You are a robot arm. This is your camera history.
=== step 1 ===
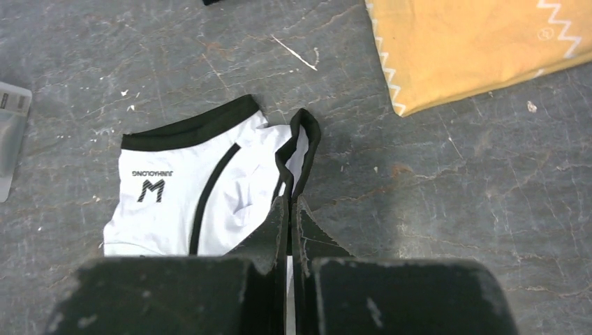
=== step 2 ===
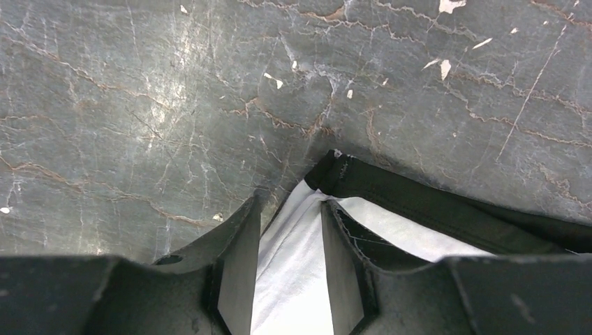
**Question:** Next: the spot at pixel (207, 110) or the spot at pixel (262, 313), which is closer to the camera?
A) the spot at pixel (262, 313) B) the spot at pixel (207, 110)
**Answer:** B

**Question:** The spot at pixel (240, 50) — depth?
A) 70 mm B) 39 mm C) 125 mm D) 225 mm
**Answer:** C

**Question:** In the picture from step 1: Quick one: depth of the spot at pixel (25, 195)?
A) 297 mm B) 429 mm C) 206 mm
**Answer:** B

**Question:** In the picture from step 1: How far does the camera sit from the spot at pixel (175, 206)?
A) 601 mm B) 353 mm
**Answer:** B

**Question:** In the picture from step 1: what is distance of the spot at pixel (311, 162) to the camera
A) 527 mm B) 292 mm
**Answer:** B

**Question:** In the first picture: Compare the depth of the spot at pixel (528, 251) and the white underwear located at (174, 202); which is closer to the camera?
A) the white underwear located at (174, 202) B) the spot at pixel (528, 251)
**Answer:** B

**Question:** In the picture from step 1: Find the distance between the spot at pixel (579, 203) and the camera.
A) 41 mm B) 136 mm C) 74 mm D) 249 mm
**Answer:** D

